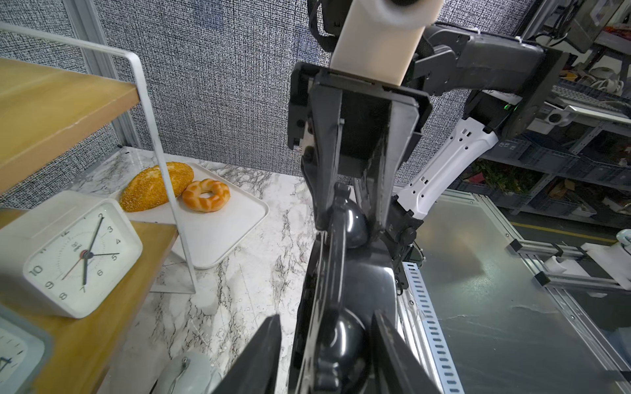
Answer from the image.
In terms of depth, which comes first from the camera: the spot at (547, 332) or the spot at (397, 134)? Tell me briefly.
=> It's the spot at (397, 134).
Along the viewing direction, how far away is the spot at (290, 333)? Tell me briefly.
=> The depth is 38.5 cm.
Please tell me the depth of the spot at (236, 52) as seen from the camera. Tell me briefly.
=> 56.1 cm.
How far from the camera would you say the spot at (241, 258) is? Tell me briefly.
=> Roughly 46.3 cm from the viewpoint.
